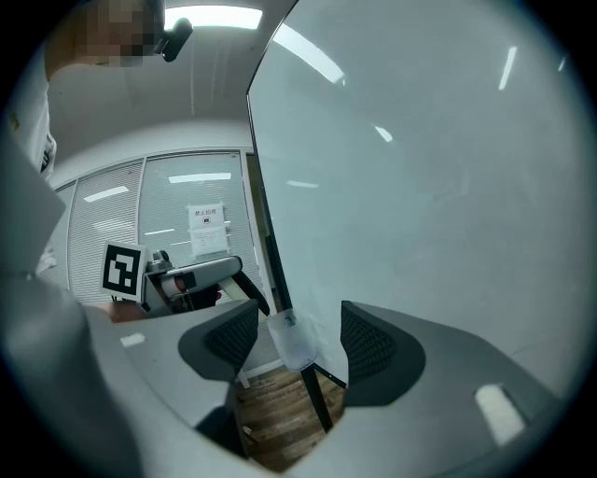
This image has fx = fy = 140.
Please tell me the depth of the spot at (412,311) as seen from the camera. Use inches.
It's 4 inches away.

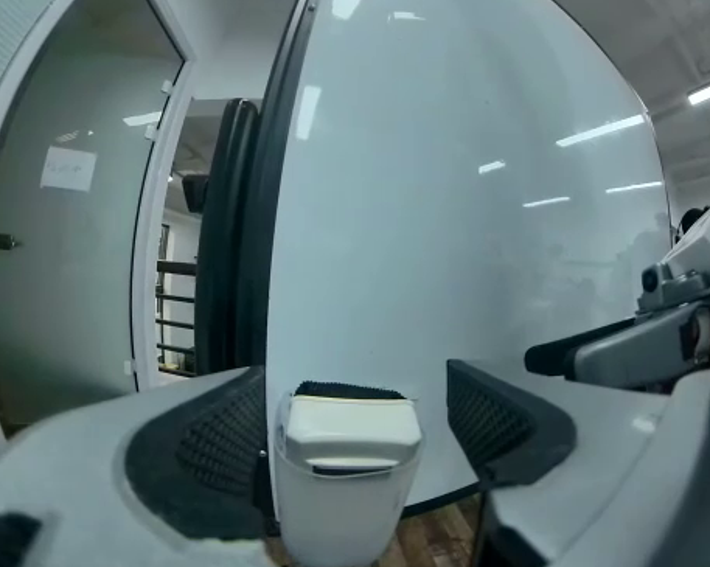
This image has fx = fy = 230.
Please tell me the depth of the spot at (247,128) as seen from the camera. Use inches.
It's 4 inches away.

